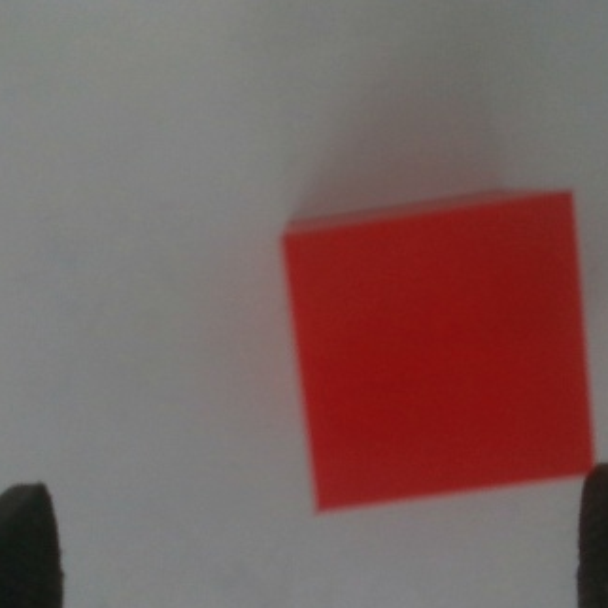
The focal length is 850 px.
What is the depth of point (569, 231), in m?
0.143
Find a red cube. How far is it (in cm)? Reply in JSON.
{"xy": [437, 284], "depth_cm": 14.2}
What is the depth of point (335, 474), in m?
0.151
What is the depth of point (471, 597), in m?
0.205
